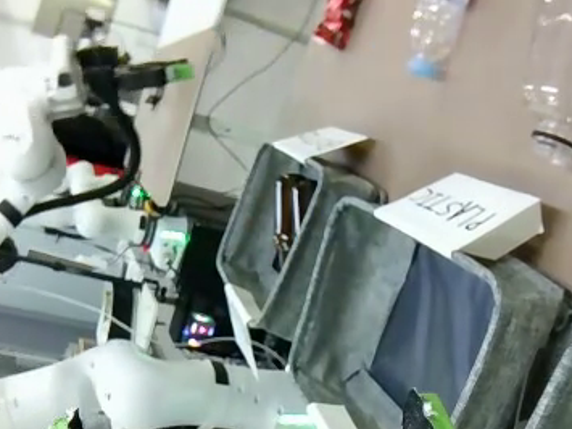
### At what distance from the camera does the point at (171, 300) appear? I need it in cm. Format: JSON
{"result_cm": 215.9}

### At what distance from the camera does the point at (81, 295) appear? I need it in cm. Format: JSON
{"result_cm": 465.1}

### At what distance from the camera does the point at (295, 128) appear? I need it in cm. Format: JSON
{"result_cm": 104.3}

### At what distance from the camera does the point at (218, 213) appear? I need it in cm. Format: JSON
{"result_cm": 221.3}

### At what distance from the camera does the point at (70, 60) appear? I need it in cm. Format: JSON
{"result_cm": 79.2}

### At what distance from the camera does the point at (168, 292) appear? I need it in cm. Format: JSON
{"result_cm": 212.3}

